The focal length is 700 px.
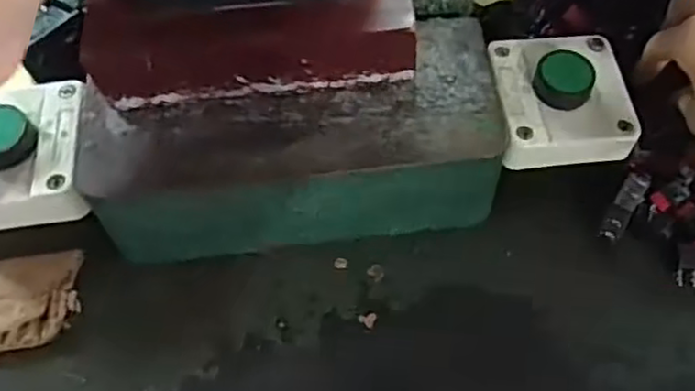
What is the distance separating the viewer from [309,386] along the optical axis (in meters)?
0.332

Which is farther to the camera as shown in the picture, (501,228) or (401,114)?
(501,228)

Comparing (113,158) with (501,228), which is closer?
(113,158)

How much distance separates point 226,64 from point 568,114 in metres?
0.162

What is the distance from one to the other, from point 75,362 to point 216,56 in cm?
15.9

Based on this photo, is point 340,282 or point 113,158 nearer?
point 113,158

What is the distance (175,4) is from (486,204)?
0.577ft

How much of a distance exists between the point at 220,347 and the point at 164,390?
0.031 m

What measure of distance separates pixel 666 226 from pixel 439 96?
13.4cm

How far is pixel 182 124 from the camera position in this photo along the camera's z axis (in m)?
0.327

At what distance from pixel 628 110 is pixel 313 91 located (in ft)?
0.508

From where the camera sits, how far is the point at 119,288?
362 millimetres

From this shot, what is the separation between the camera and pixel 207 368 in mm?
338

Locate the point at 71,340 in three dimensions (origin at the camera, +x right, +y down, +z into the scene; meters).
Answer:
(-0.132, 0.069, 0.351)

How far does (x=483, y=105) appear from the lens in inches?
12.81

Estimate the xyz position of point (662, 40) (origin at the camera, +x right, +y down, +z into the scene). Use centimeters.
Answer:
(16.6, -8.1, 35.2)

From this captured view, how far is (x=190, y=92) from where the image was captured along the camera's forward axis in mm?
328

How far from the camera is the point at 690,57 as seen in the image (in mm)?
323

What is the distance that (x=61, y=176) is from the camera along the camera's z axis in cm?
32.6

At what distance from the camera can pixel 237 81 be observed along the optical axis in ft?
1.059

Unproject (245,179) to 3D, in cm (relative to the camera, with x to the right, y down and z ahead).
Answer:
(-4.4, -0.7, 31.1)
